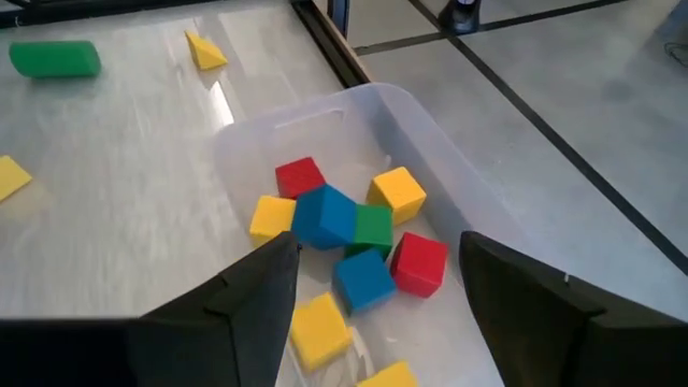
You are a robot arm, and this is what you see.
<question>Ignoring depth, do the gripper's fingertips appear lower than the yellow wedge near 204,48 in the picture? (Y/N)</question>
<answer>Y.</answer>
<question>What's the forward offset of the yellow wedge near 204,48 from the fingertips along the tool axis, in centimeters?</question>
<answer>Around 29.0 centimeters forward.</answer>
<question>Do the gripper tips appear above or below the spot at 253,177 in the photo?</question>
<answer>In the photo, the gripper tips are below the spot at 253,177.</answer>
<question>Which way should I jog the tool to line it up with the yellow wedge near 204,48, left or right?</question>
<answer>Left for the yellow wedge near 204,48.</answer>
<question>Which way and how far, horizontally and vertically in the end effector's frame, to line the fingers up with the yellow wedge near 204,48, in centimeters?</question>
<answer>To center the yellow wedge near 204,48 on the tool axis, the gripper moves 15.3 centimeters left and 6.9 centimeters up.</answer>
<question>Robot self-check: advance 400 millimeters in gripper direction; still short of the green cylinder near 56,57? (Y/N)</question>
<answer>N</answer>
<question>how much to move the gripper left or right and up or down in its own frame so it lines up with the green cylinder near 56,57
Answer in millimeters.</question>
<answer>The gripper should go 281 millimeters left and 61 millimeters up.</answer>
